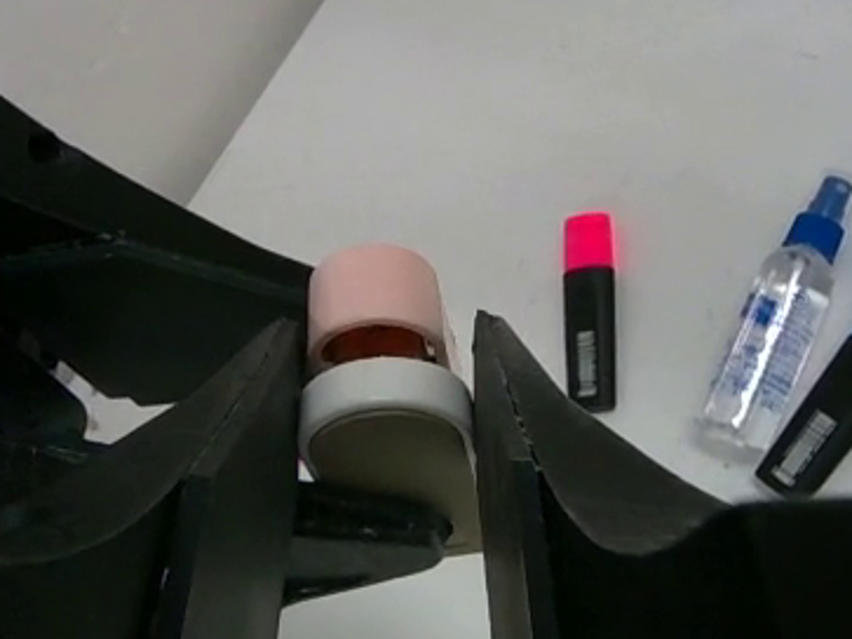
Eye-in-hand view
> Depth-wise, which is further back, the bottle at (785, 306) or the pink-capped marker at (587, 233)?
the pink-capped marker
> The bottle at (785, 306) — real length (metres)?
0.132 metres
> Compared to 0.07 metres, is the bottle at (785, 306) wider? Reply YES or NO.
NO
